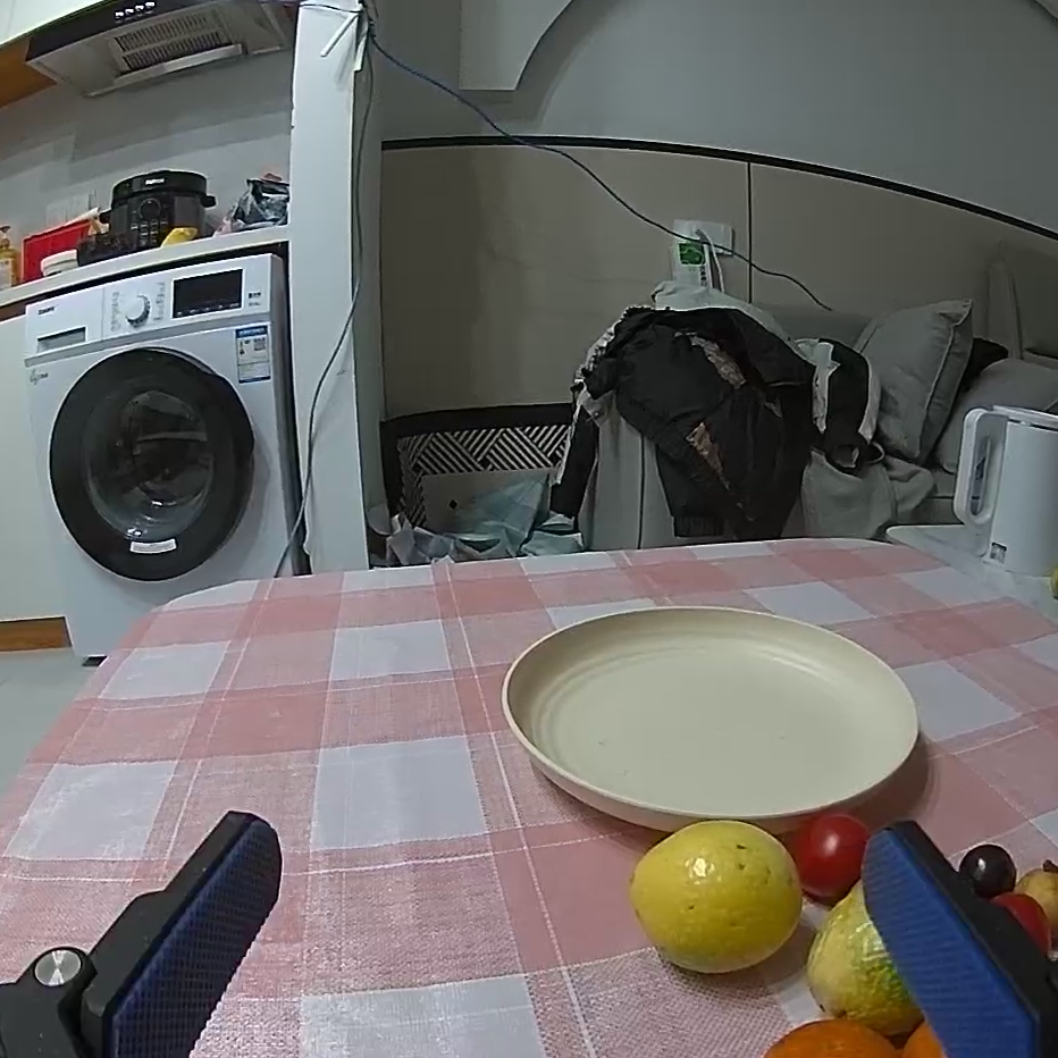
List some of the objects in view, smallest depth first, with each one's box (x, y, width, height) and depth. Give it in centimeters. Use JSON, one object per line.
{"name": "yellow-green fruit", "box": [806, 887, 116, 149], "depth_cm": 15.8}
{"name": "yellow-green fruit", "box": [629, 821, 174, 152], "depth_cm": 18.1}
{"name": "dark purple grape", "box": [959, 845, 58, 55], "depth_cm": 20.2}
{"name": "red tomato", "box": [789, 813, 81, 91], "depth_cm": 21.4}
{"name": "beige round plate", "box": [502, 607, 416, 224], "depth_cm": 33.7}
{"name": "black jacket", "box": [578, 308, 236, 232], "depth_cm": 108.9}
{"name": "black rice cooker", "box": [108, 170, 108, 82], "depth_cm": 122.0}
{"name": "white washing machine", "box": [25, 254, 279, 404], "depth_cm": 130.8}

